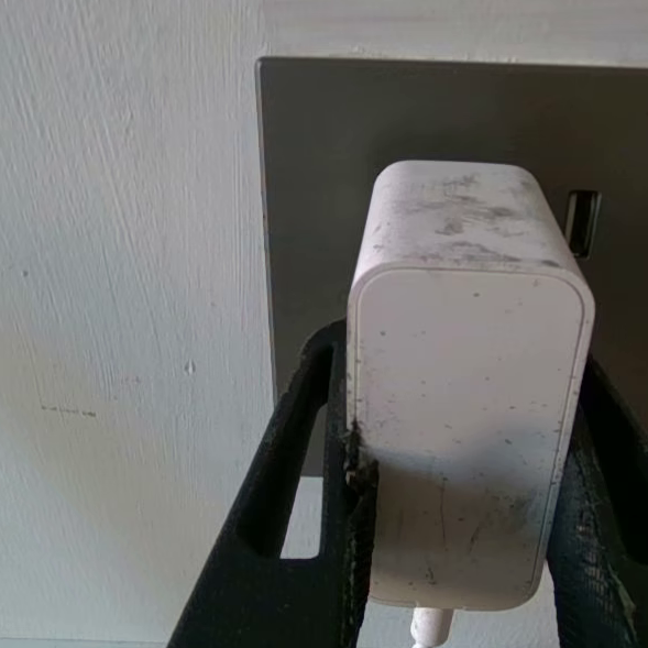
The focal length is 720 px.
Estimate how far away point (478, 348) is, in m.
0.089
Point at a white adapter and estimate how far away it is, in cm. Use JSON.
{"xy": [472, 297], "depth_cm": 8.6}
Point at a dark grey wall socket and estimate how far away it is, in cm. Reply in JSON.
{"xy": [618, 132], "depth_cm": 13.4}
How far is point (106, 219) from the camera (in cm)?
14.9
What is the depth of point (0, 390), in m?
0.167
